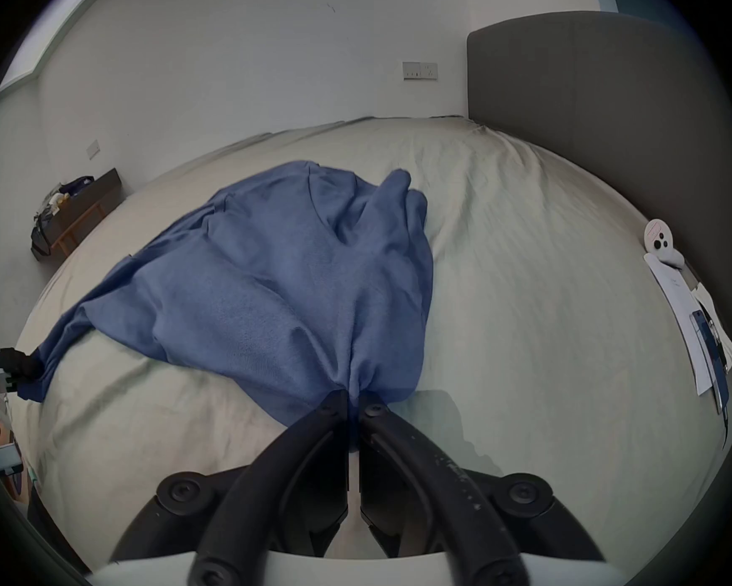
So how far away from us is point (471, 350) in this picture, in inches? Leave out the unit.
5.7
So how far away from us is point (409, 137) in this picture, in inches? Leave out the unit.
23.2
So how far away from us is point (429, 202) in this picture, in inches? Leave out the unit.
11.1
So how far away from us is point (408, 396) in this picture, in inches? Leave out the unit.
4.6
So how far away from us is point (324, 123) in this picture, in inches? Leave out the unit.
39.6
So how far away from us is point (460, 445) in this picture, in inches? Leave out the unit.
4.2
